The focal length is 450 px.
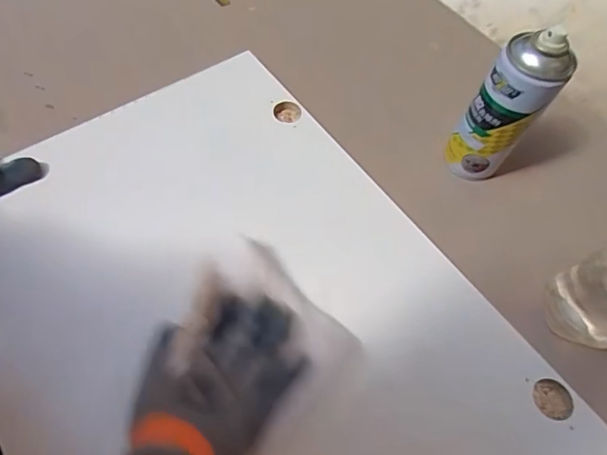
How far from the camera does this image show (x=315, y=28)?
907 mm

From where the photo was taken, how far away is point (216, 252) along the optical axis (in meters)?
0.450

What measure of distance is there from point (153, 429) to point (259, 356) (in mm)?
109

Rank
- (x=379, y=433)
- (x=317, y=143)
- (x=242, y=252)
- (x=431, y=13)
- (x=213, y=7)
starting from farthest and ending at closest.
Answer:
(x=213, y=7) → (x=431, y=13) → (x=317, y=143) → (x=242, y=252) → (x=379, y=433)

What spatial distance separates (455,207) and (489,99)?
166 mm

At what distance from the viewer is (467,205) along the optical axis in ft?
1.940

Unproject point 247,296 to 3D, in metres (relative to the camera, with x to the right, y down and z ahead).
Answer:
(-0.054, 0.064, 0.421)

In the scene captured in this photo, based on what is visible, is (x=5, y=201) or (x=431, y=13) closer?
(x=5, y=201)

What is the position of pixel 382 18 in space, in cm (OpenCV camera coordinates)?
(13.2, -35.8, 78.1)

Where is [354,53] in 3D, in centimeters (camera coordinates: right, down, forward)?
(9.4, -33.0, 86.1)

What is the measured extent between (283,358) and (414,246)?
0.194 m

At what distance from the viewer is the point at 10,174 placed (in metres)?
0.464

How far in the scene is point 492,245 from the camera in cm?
59.4

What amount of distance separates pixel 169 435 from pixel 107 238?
239mm

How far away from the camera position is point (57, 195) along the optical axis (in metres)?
0.483

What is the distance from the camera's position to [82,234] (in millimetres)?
471

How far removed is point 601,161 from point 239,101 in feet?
1.418

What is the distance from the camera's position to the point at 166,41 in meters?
0.965

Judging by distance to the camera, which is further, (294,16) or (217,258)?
(294,16)

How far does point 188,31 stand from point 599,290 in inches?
32.82

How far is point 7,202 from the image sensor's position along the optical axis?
45.8cm

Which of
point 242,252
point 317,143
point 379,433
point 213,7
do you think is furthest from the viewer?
point 213,7

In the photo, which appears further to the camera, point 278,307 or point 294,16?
point 294,16
